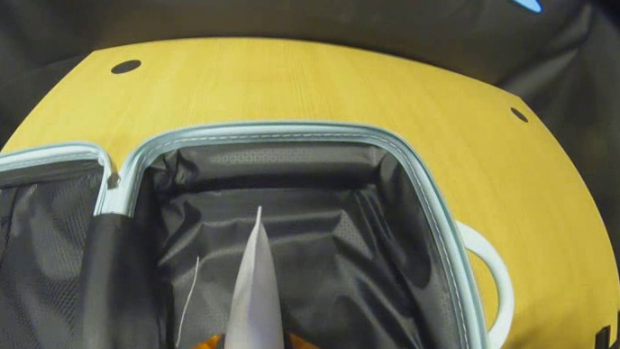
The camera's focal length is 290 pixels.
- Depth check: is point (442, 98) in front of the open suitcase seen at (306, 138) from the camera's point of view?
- no
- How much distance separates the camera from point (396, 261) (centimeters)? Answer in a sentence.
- Relative to the camera, point (396, 261) sits at a depth of 21.4 cm.
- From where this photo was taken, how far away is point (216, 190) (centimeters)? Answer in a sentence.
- Seen from the camera, point (216, 190) lies at a depth of 23.2 cm.
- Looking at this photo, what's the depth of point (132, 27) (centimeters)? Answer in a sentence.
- From the lens, point (132, 27) is about 43.6 cm away.
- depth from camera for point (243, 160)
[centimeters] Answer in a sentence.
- Seen from the camera, point (243, 160) lies at a depth of 22.2 cm.
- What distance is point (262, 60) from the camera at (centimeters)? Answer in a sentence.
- Judging by eye, point (262, 60) is 46.2 cm from the camera.
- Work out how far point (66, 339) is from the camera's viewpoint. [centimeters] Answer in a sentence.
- From the viewpoint of this photo, point (66, 339) is 11.2 cm away.
